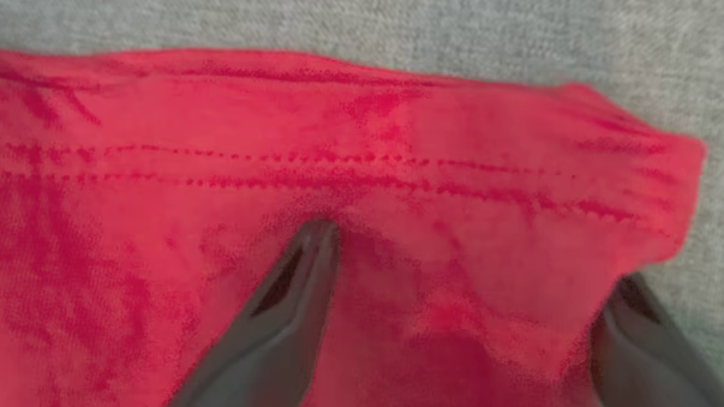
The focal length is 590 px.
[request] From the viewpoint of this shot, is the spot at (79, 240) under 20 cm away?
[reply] yep
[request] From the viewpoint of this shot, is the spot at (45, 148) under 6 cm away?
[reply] nope
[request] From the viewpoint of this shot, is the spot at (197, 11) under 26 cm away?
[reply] yep
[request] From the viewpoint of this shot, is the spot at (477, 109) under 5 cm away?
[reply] nope
